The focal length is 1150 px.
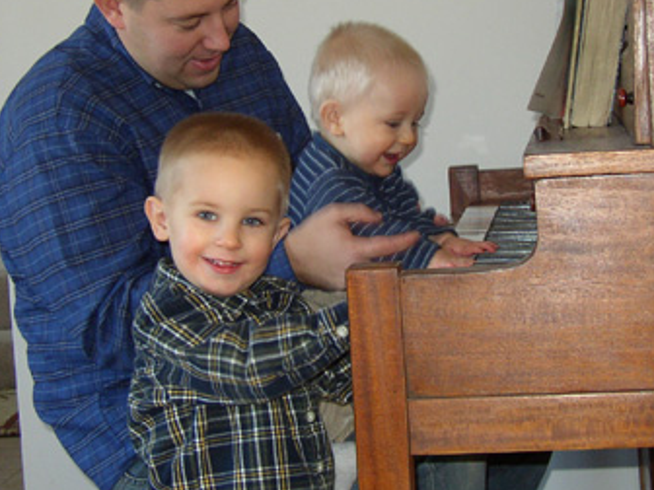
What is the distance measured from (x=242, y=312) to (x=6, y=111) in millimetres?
425

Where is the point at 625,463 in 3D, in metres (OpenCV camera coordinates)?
(0.57, 0.42, 2.22)

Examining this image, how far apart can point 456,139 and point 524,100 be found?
0.48 feet

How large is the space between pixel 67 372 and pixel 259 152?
40cm

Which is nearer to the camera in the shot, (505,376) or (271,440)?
(505,376)

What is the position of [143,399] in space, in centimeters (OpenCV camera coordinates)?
(-20, 17, 126)

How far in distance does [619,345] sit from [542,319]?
0.22ft

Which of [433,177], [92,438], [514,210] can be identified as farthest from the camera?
[433,177]

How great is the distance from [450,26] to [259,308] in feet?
3.32

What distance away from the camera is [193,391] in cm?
120

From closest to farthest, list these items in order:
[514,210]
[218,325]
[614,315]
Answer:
[614,315] → [218,325] → [514,210]

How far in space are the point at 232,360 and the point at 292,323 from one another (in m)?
0.07

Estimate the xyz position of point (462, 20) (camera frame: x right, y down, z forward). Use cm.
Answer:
(25, -42, 211)

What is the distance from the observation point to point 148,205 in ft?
4.26

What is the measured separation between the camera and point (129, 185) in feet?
4.51

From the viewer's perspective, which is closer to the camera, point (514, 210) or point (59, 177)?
point (59, 177)

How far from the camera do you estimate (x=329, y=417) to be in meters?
1.35

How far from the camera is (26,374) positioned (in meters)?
2.32

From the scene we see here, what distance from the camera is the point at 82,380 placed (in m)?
1.41

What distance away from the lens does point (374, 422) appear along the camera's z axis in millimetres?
1018

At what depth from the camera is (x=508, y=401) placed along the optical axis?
39.2 inches

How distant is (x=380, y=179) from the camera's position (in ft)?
5.22

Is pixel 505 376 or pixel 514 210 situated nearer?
pixel 505 376
